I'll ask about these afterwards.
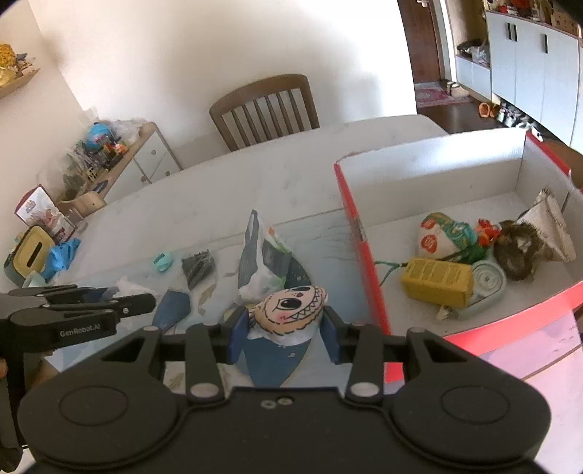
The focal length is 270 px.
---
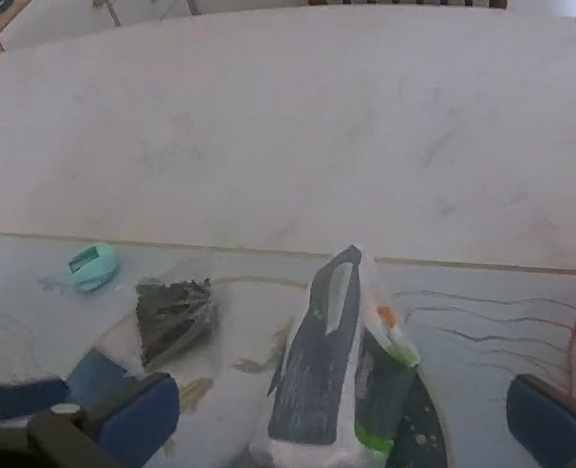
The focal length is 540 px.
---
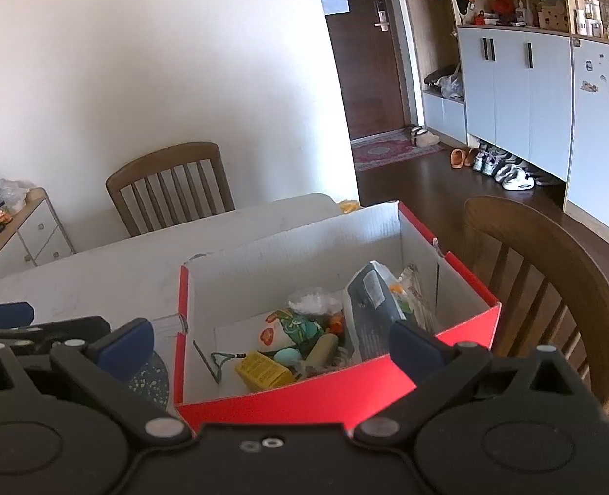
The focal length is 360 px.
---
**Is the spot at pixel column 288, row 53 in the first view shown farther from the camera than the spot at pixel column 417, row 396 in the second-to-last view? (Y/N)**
Y

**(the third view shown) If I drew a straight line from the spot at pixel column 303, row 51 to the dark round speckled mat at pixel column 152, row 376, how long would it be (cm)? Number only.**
122.4

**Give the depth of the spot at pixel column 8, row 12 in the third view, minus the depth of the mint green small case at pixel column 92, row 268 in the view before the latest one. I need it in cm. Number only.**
46.5

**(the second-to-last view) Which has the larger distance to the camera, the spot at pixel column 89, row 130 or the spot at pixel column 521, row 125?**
spot at pixel column 89, row 130

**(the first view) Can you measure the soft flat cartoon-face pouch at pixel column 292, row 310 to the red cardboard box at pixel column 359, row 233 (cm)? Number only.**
12.0

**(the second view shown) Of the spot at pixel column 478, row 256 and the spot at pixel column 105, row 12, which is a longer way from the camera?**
spot at pixel column 105, row 12

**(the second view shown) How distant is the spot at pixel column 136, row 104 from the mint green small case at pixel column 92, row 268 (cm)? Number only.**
20.1

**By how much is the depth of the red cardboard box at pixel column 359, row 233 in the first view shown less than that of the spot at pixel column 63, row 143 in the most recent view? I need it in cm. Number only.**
93.8

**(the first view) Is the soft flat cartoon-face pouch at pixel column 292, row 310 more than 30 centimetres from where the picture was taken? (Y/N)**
N

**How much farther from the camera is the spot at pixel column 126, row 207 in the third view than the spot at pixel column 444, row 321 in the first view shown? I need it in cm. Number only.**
101.5

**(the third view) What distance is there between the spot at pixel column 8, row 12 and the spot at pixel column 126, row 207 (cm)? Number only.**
97.3

